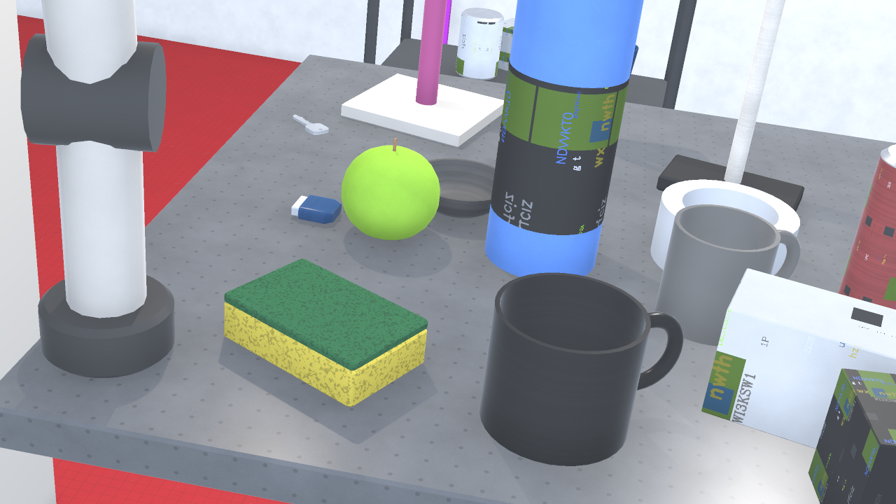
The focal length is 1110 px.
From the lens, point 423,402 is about 27 inches away.
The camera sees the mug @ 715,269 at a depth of 30 inches.
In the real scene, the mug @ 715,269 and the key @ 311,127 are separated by 18 inches, point to point.
